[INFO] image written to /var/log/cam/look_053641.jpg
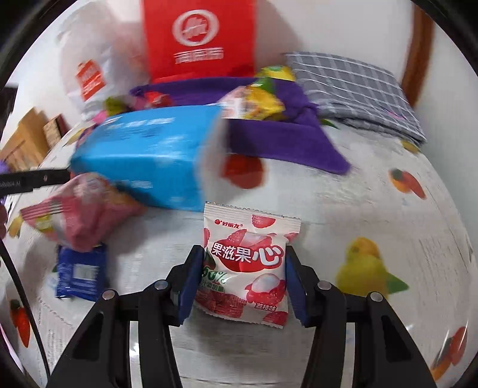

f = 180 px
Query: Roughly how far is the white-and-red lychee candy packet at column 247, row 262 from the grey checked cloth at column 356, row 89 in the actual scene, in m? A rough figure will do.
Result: around 0.42 m
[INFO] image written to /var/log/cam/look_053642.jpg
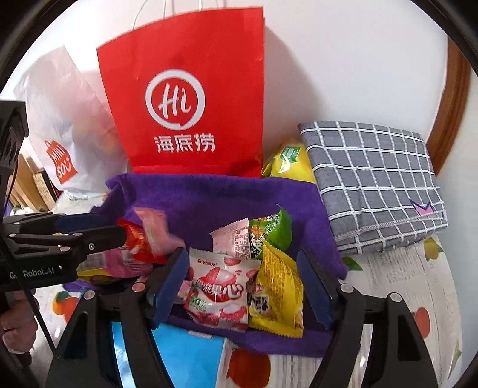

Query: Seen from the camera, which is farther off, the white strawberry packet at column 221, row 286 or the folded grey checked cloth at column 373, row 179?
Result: the folded grey checked cloth
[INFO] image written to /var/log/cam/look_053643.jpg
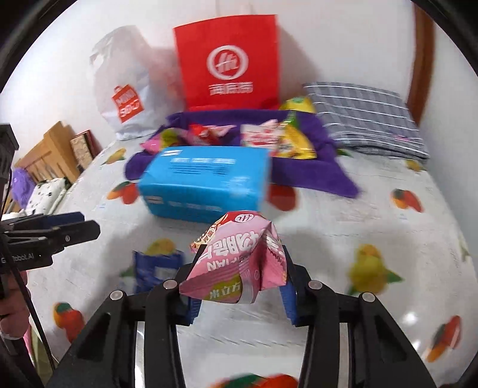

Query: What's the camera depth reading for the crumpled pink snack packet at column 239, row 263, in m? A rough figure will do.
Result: around 0.08 m
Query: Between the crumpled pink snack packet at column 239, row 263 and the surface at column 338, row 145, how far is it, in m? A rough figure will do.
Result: around 0.32 m
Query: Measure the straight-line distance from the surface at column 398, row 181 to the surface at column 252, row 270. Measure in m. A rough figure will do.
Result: around 0.34 m
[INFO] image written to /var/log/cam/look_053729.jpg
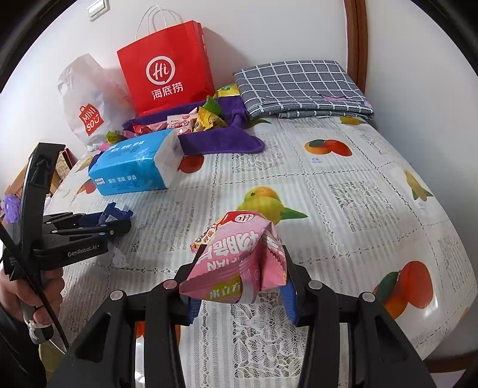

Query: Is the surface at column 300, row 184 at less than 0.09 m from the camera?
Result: nope
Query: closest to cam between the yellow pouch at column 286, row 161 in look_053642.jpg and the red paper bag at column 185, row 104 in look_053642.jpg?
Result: the red paper bag
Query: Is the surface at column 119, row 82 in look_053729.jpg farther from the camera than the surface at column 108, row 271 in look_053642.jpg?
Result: yep
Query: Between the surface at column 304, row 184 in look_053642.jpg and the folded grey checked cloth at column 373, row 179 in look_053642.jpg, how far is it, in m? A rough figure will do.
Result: around 0.13 m
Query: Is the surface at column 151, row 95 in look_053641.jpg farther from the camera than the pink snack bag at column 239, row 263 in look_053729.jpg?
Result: yep
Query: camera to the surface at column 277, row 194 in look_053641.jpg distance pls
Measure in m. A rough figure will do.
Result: around 0.17 m
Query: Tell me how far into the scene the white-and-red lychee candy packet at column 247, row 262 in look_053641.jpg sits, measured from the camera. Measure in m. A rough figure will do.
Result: around 0.10 m
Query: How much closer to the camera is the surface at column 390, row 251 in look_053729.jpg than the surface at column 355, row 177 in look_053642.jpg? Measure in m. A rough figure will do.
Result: 0.11 m
